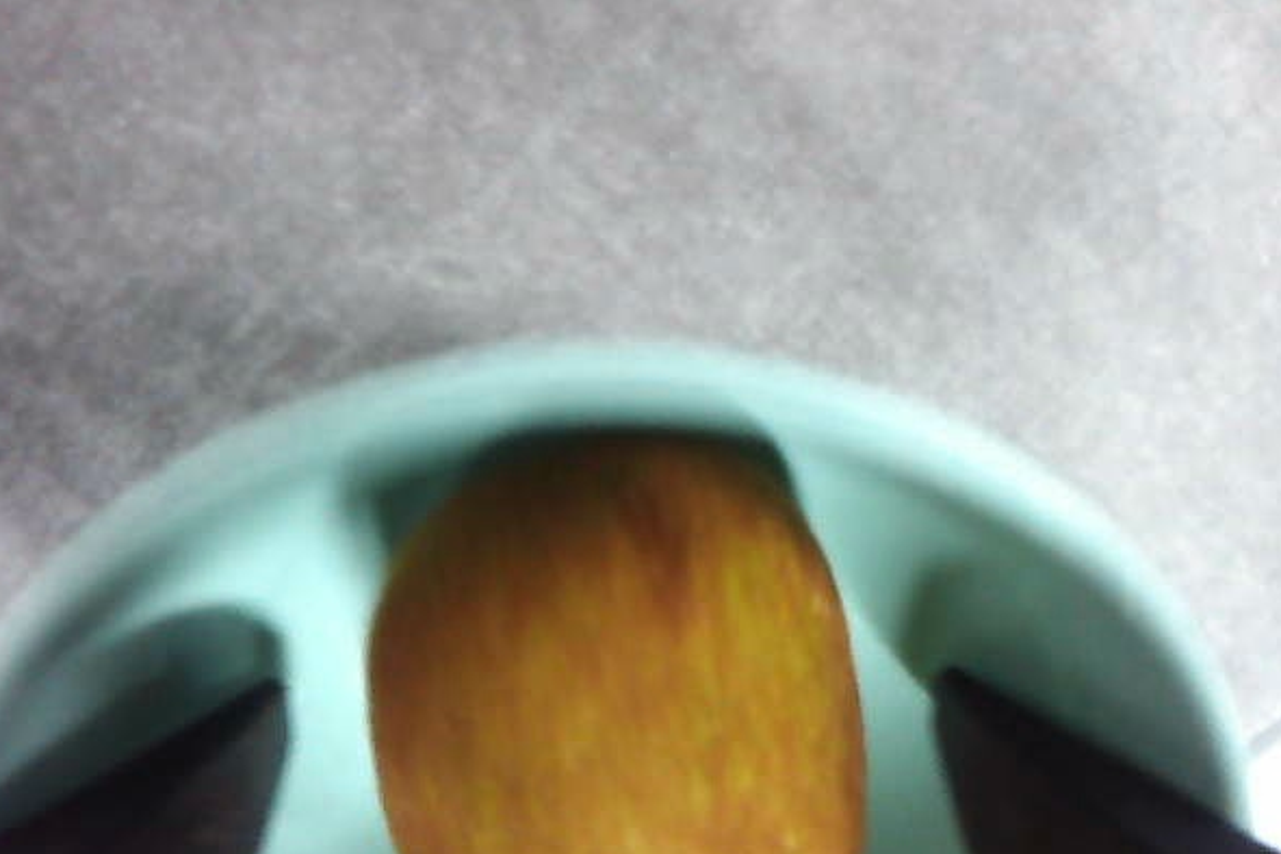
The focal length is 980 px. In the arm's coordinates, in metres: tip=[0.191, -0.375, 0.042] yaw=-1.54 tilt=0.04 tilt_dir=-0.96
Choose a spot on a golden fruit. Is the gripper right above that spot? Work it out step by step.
Golden fruit: at (620, 707)
Going straight down, the gripper lands at: (624, 701)
Error right in the image ≈ -0.001 m
Error up in the image ≈ 0.018 m
Image right, in the arm's axes = (cos(yaw), sin(yaw)) = (cos(-1.54), sin(-1.54)) = (0.031, -1.000)
Image up, in the arm's axes = (-sin(yaw), cos(yaw)) = (1.000, 0.031)
Move = error right × image right + error up × image up = -0.001 × (0.031, -1.000) + 0.018 × (1.000, 0.031) = (0.018, 0.002) m
Target = tip + move = (0.191, -0.375) + (0.018, 0.002) = (0.209, -0.373) m
Distance to move = √(0.018² + 0.002²) = 0.018 m
Lined up (within 0.02 m)? 0.018 < 0.02, so yes
